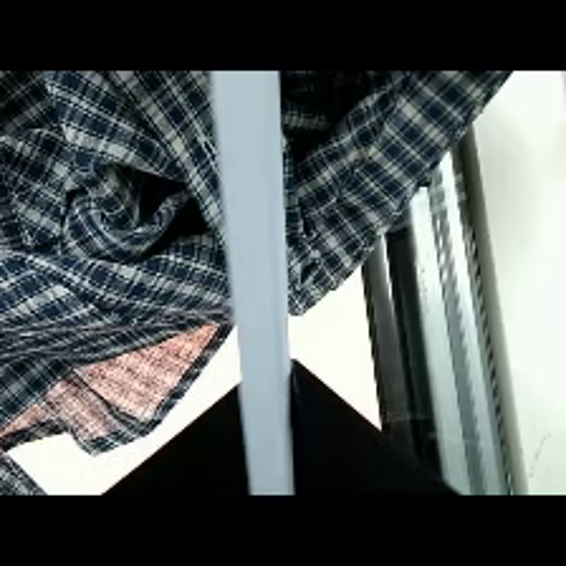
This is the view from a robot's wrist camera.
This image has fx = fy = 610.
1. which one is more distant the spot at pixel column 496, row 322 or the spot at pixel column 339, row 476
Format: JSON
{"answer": "spot at pixel column 496, row 322"}
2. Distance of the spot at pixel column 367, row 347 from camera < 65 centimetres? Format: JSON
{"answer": true}
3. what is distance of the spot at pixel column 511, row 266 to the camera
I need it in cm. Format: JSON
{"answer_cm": 34.4}
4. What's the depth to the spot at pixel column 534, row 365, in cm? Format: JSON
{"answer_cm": 34.5}
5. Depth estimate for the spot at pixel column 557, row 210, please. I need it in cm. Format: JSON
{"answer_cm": 34.8}
